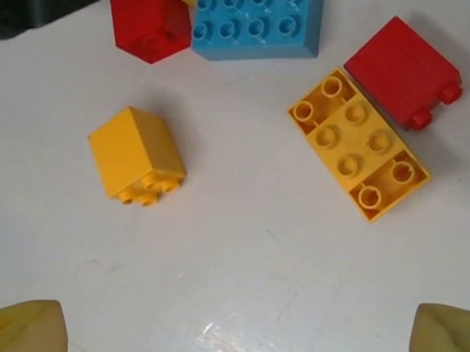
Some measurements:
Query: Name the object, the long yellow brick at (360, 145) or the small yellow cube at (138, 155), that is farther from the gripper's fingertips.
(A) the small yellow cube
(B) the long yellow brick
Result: A
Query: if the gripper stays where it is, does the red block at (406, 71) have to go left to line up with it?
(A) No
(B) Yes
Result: B
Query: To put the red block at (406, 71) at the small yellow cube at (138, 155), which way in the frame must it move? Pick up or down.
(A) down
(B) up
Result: A
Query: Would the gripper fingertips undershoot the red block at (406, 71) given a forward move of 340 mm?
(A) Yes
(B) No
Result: B
